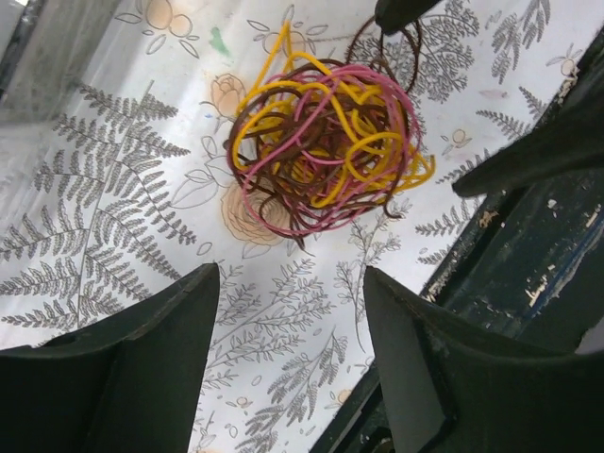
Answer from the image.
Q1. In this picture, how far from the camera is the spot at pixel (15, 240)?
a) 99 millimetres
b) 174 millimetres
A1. b

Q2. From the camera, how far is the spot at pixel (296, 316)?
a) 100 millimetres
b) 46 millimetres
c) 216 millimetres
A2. c

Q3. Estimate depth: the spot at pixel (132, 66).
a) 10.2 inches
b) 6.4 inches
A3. b

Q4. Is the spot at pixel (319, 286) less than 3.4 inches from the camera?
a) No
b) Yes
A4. a

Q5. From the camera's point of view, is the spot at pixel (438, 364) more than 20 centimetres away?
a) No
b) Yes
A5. a

